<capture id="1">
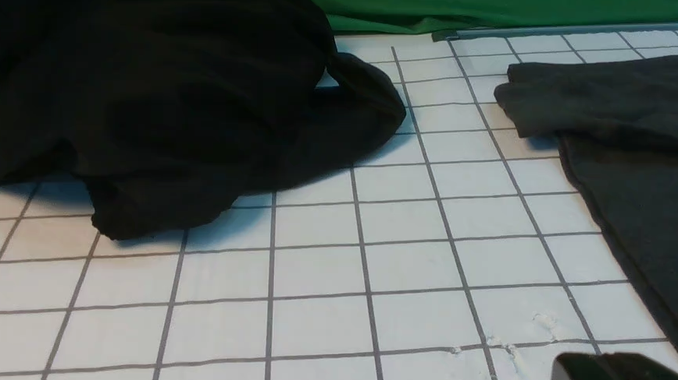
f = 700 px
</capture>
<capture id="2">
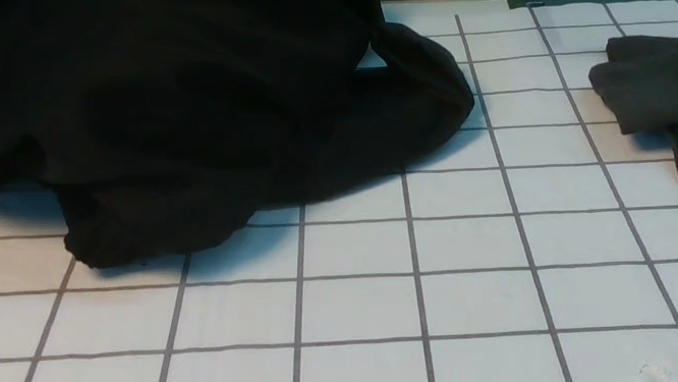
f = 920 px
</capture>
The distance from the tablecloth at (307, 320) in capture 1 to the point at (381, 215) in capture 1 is 9 centimeters.
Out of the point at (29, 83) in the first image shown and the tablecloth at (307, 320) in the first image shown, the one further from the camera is the point at (29, 83) in the first image shown.
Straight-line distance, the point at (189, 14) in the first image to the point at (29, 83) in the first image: 10 centimeters.
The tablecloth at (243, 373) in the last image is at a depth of 33 centimeters.
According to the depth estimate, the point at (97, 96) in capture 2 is 36 centimeters from the camera.
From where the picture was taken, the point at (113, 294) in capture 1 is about 34 centimeters away.
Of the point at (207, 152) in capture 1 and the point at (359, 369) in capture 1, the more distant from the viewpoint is the point at (207, 152) in capture 1.
